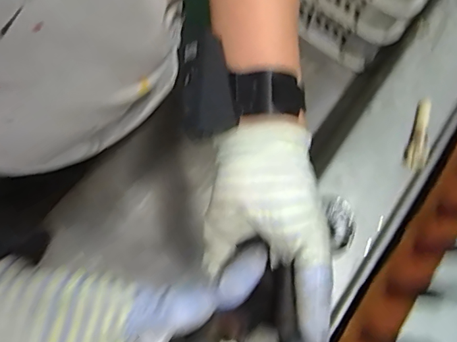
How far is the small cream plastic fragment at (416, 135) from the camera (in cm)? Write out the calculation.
Edge pixels: (427, 98), (412, 171)
Actual span ≈ 8.8 cm
Apparent span = √((427 - 412)² + (171 - 98)²) = 75 px
Focal length ≈ 450 px
Distance from the camera = focal length · actual span / apparent span = 450 · 8.8 / 75 = 52.8 cm
